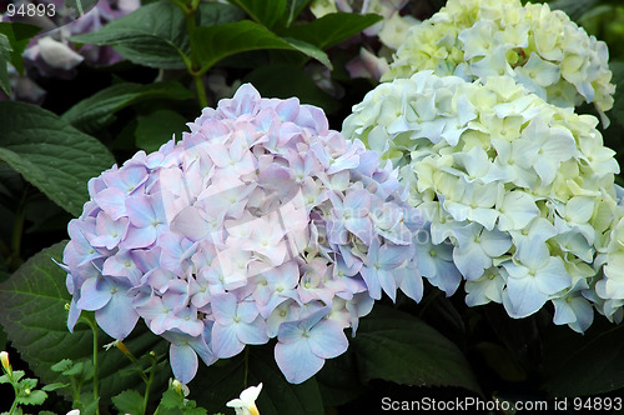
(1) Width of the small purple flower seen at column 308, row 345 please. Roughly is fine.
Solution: 34 millimetres
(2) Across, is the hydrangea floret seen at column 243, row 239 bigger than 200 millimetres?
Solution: No
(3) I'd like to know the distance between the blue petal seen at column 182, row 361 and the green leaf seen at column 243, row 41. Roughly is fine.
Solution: 277 millimetres
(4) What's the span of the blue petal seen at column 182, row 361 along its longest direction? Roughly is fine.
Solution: 18 millimetres
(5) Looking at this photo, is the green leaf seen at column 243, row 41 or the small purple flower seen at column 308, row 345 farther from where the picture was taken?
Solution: The green leaf
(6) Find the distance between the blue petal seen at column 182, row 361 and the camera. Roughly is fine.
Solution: 563 millimetres
